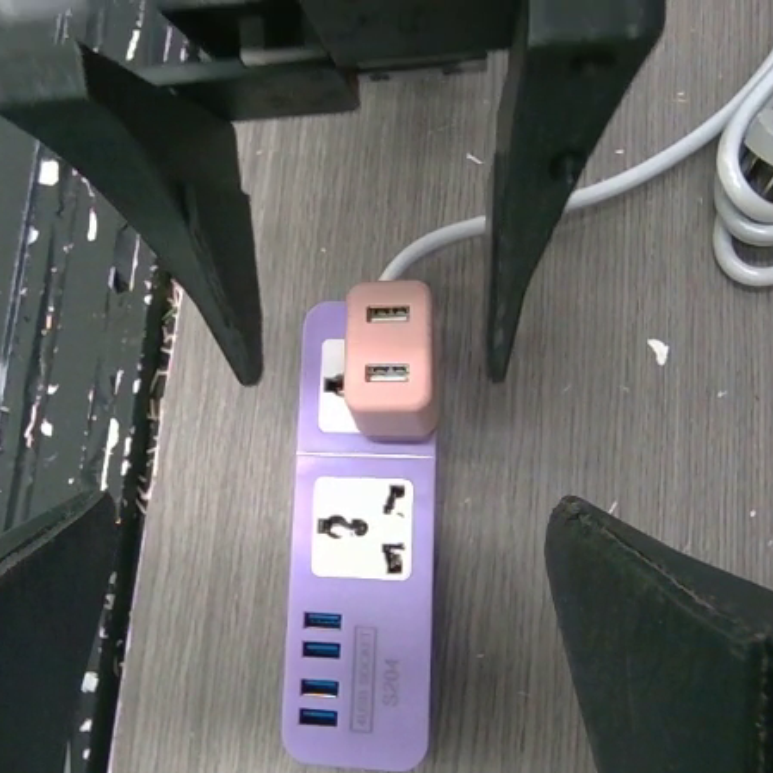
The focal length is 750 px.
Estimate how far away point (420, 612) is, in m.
0.246
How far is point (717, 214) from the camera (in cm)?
27.6
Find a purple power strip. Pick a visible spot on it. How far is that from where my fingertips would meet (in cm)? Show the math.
Where the fingertips would meet: at (323, 513), depth ~ 14.9 cm
Purple power strip: at (360, 586), depth ~ 25.0 cm
Ahead = object depth - fingertip depth = 25.0 - 14.9 = 10.1 cm
Right of the fingertips ~ 1.0 cm
Down from the fingertips ~ 3.7 cm
Straight-line distance = sqrt(ahead**2 + right**2 + down**2) = sqrt(10.1**2 + 1.0**2 + 3.7**2) = 10.8 cm
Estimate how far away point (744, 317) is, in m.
0.279
